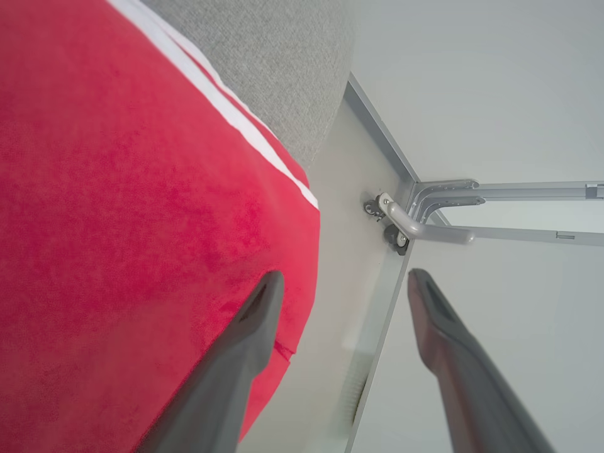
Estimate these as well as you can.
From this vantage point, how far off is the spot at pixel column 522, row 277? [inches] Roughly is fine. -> 24 inches.
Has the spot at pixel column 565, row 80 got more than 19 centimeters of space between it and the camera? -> Yes.
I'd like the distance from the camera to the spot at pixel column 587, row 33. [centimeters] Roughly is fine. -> 40 centimeters.
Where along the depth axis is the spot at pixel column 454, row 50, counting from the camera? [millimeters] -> 507 millimeters.
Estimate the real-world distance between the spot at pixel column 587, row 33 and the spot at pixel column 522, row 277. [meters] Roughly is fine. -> 0.45 meters.
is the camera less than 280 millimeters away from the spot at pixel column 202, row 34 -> Yes.
